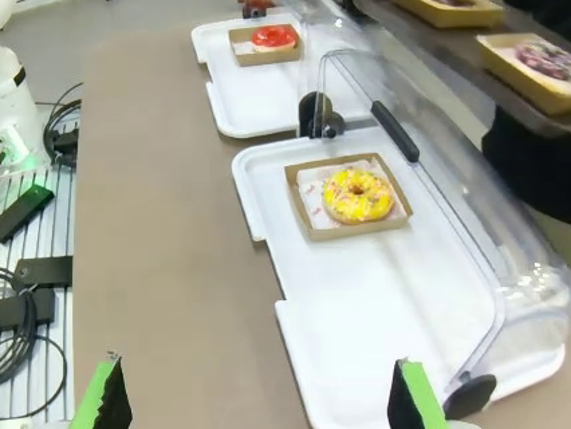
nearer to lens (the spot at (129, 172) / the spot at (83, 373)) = The spot at (83, 373).
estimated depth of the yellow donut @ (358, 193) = 65.0 centimetres.
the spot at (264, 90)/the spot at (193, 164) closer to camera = The spot at (193, 164).
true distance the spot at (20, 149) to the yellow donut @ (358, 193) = 75.7 centimetres.
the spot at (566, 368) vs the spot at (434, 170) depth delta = 6.9 centimetres.
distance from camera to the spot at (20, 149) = 95.9 centimetres.
